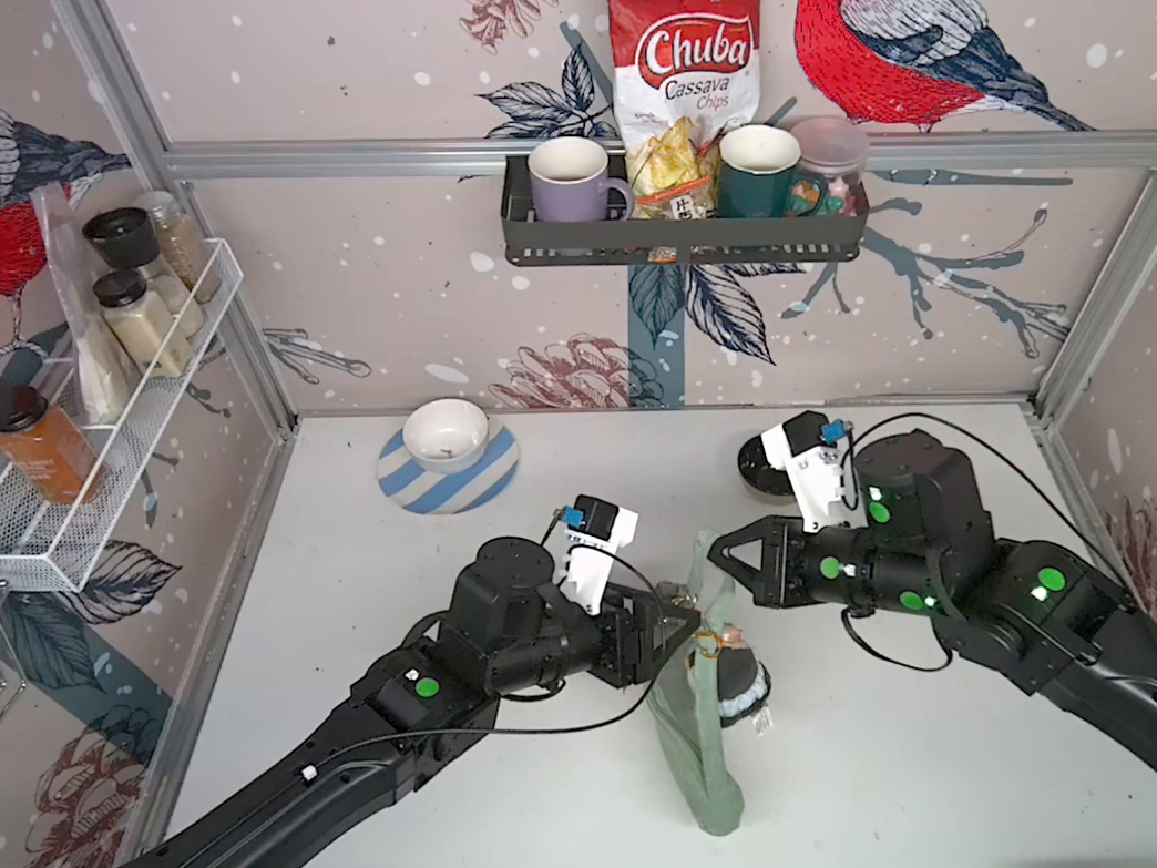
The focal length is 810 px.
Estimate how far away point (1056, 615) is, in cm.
47.1
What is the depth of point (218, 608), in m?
1.08
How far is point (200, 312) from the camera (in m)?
0.88
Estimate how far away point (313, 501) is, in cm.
113.0
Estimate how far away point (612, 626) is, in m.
0.63
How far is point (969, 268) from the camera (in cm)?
113.3
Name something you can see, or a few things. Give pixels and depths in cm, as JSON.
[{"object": "white wire spice rack", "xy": [144, 343], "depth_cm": 78.6}, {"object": "far brown spice jar", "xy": [191, 258], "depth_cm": 87.4}, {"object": "white small bowl", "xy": [447, 435], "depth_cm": 116.2}, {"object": "beige spice jar", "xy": [143, 325], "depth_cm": 77.4}, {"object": "blue striped saucer", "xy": [416, 489], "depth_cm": 113.3}]
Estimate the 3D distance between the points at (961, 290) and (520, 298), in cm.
63.3
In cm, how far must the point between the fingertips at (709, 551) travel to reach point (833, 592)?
12.8
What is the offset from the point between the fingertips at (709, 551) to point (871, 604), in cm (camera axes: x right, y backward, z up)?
10.2, 11.2, -2.7
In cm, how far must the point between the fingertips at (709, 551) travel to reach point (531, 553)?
16.7
